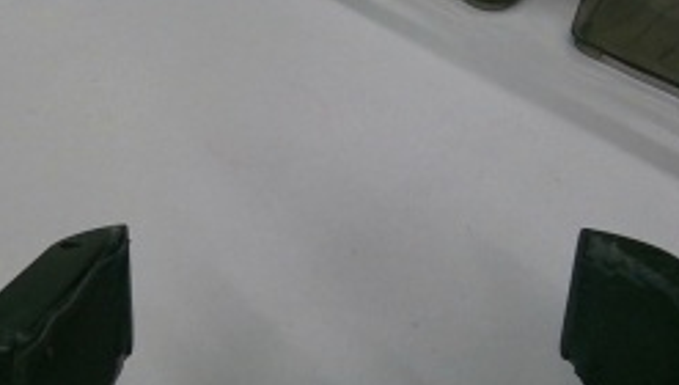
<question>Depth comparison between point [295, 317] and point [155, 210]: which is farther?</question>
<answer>point [155, 210]</answer>
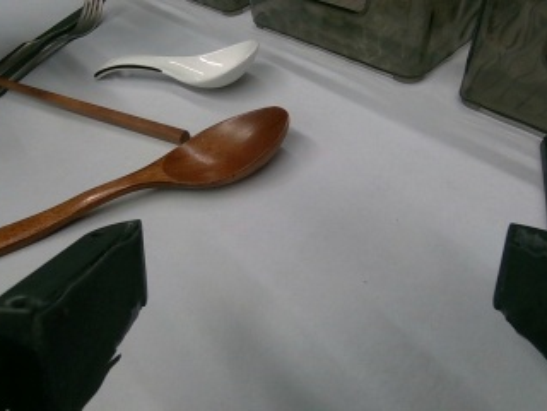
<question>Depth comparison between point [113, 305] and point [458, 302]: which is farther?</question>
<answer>point [458, 302]</answer>
